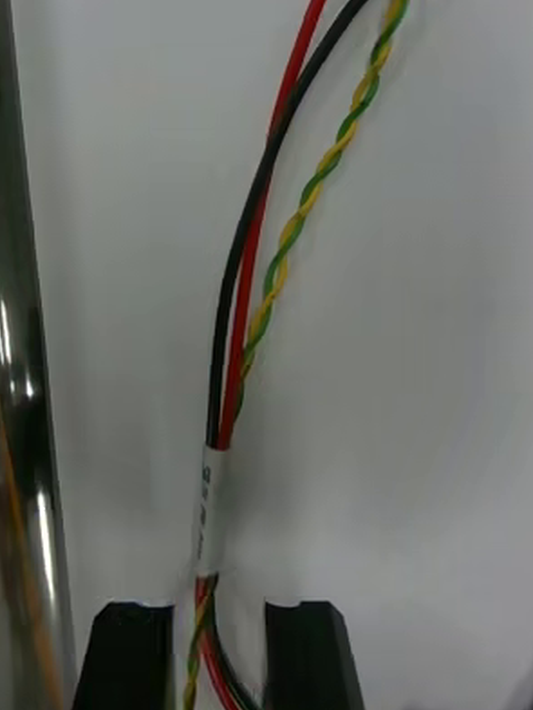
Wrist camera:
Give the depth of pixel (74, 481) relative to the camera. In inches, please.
4.9 inches from the camera.
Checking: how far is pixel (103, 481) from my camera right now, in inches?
Roughly 4.8 inches.
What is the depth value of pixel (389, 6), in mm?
97 millimeters, roughly.
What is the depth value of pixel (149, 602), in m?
0.130 meters, roughly.
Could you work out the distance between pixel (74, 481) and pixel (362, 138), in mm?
74 millimeters or so.
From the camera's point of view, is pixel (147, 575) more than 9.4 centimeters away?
Yes.
